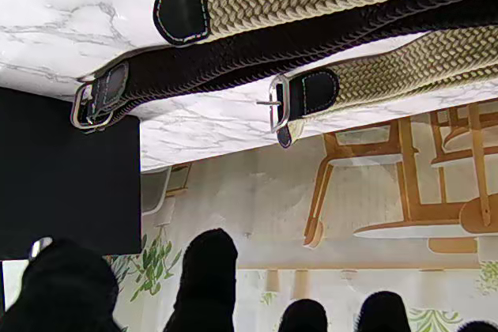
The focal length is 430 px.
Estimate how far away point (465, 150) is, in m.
0.619
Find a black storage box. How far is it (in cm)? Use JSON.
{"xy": [42, 178], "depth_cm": 38.1}
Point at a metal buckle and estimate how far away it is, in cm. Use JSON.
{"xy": [277, 101], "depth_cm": 36.3}
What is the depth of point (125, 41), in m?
0.288
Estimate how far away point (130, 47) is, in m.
0.295
